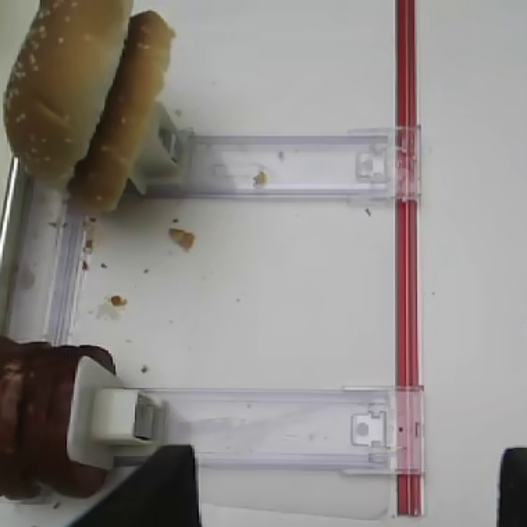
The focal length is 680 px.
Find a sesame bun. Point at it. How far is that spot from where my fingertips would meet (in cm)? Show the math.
Where the fingertips would meet: at (349, 500), depth ≈ 11.9 cm
Sesame bun: at (70, 56), depth ≈ 24.2 cm
Ahead = object depth − fingertip depth = 24.2 − 11.9 = 12.3 cm
Right of the fingertips ≈ -9.9 cm
Down from the fingertips ≈ -12.4 cm
Distance = √(ahead² + right² + down²) = √(12.3² + (-9.9)² + (-12.4)²) = 20.1 cm
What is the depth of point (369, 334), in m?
0.314
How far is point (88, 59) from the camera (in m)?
0.243
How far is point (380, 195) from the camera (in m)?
0.334
